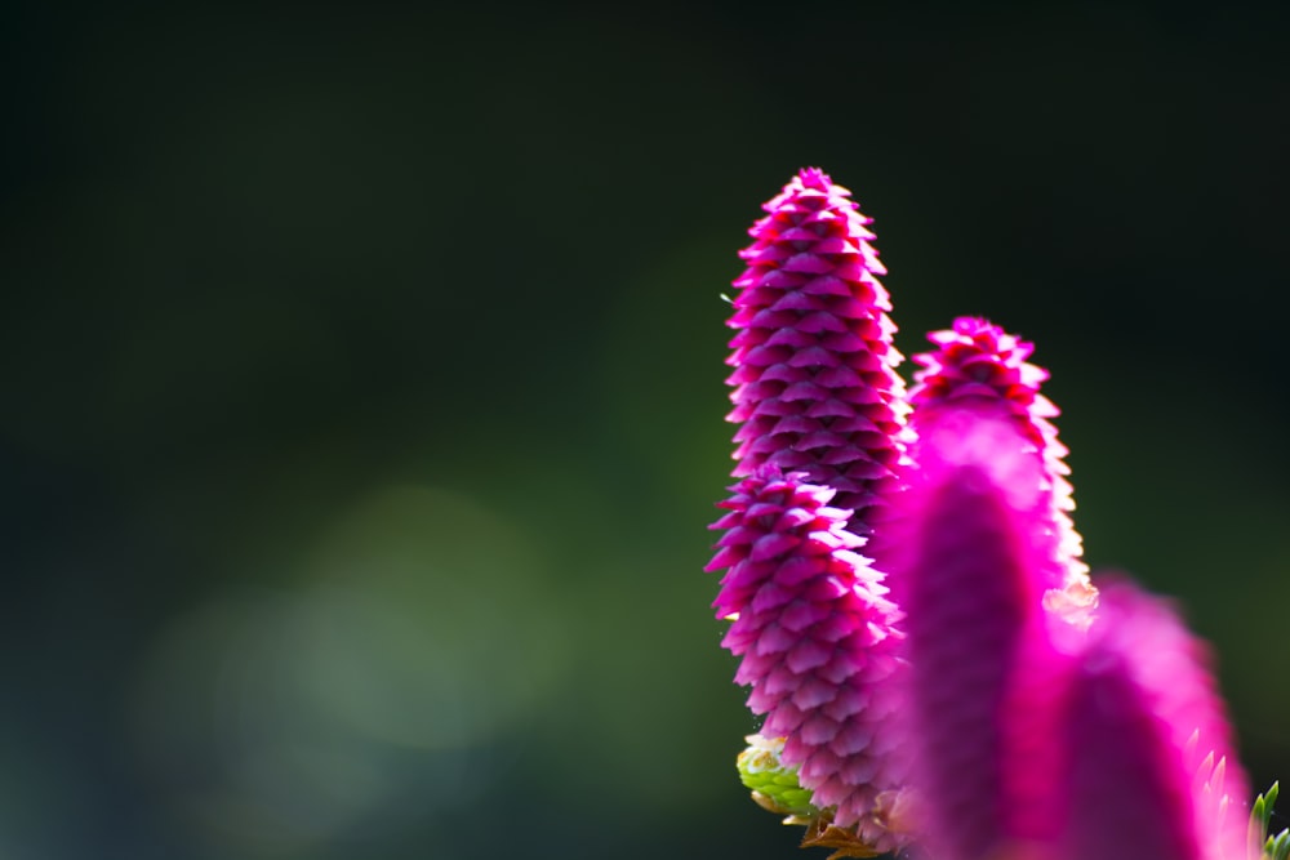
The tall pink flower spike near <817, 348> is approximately 1.9 cm in width.
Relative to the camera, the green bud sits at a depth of 22.7 cm.
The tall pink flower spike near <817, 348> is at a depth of 22.9 cm.
